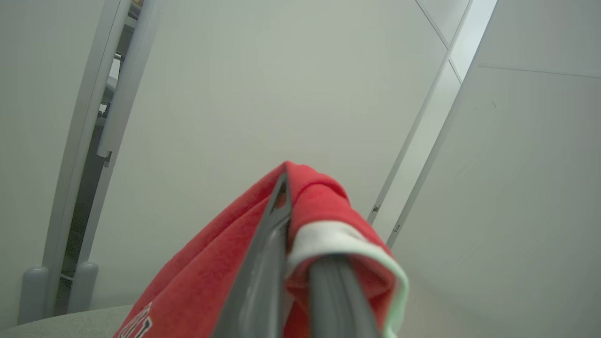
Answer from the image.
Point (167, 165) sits 51.8 cm from the camera.
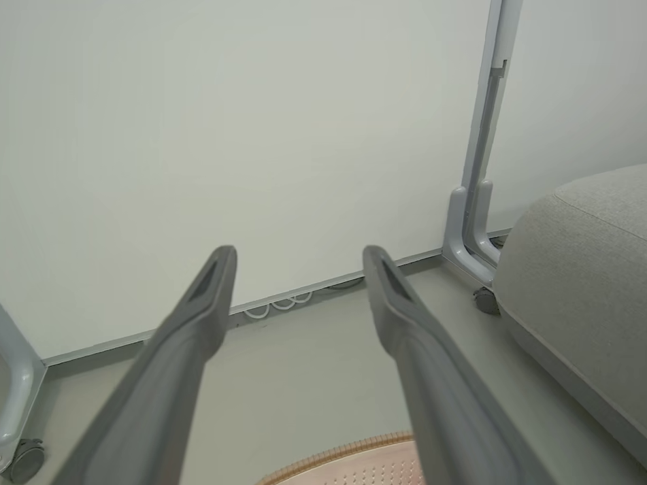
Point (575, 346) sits 49.3 cm from the camera.
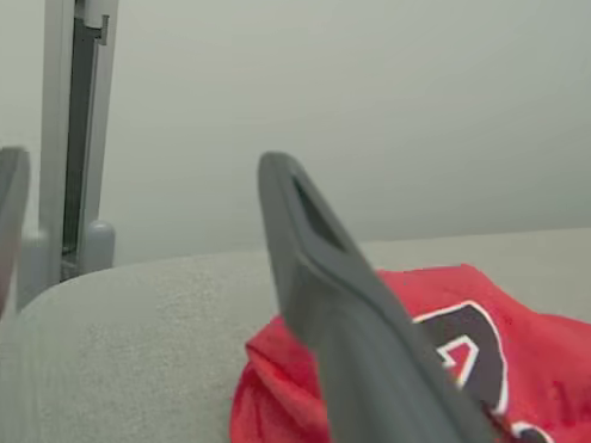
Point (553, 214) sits 118.4 cm from the camera.
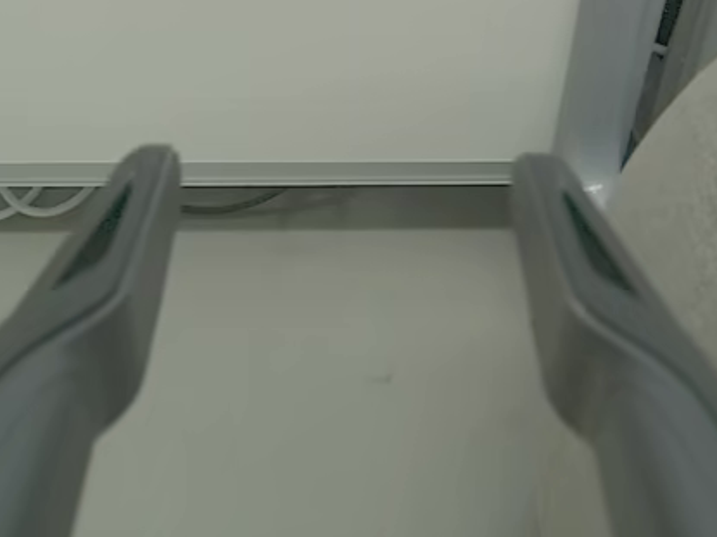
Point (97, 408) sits 8.5 cm from the camera.
